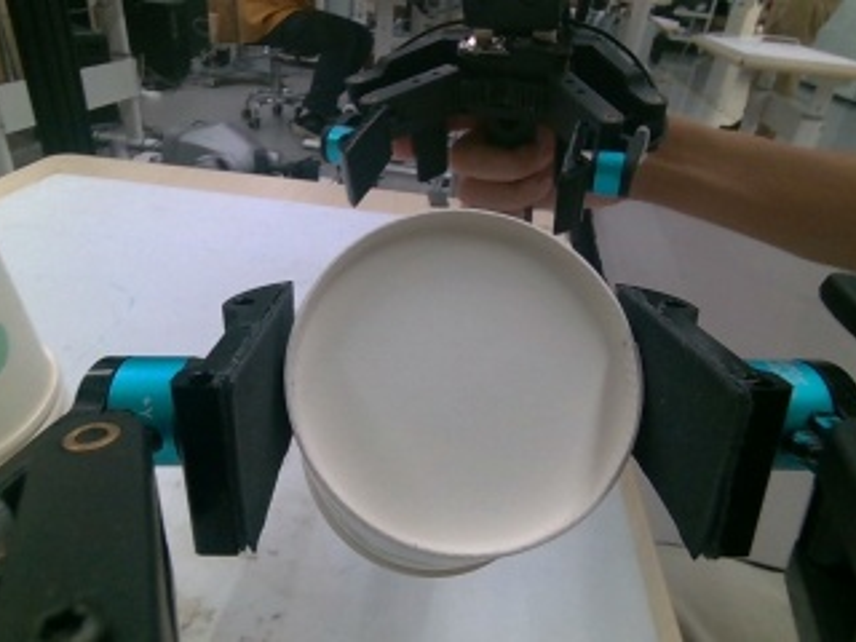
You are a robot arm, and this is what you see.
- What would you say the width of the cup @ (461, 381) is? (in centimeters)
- 5.0 cm wide.
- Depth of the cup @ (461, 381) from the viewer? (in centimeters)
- Roughly 8.2 cm from the viewpoint.
